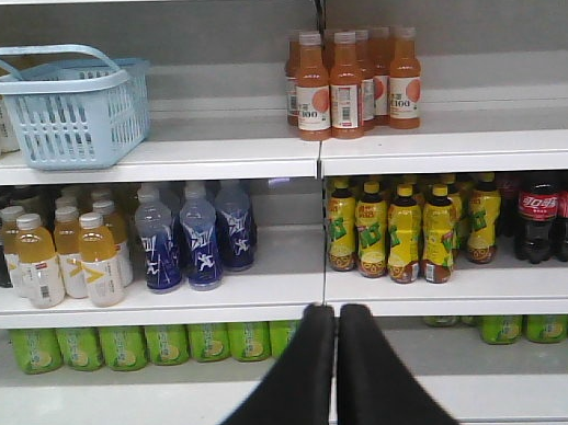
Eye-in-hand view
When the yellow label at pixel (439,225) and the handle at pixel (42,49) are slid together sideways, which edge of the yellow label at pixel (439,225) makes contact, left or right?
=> Left
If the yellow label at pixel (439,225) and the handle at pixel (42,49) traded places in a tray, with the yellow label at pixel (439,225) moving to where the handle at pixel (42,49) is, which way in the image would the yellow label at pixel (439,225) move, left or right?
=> Left
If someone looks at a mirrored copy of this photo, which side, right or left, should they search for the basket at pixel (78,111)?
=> Right
